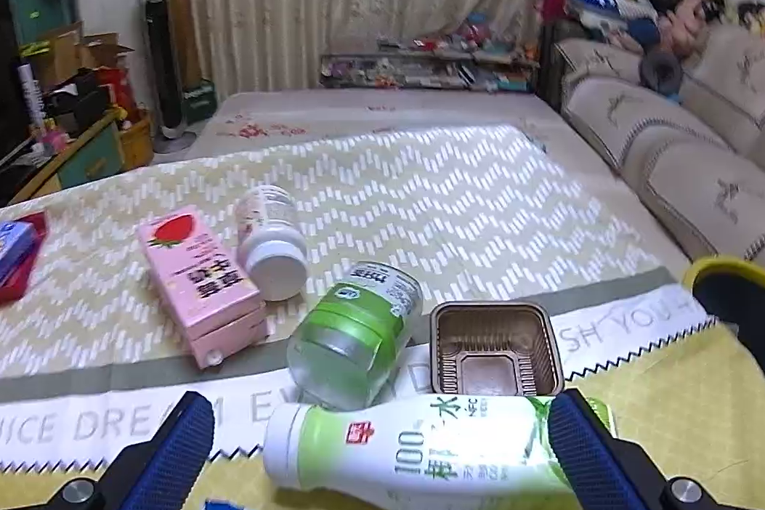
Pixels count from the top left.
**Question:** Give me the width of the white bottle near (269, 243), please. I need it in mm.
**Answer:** 42 mm

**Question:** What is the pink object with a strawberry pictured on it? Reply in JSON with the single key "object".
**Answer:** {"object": "carton"}

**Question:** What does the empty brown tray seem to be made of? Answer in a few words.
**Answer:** Thin molded plastic

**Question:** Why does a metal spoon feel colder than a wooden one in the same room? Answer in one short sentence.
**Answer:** Metal conducts heat away from your hand faster than wood does.

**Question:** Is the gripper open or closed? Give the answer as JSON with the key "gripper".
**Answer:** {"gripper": "open"}

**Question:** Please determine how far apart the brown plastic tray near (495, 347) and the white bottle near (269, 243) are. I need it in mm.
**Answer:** 150 mm

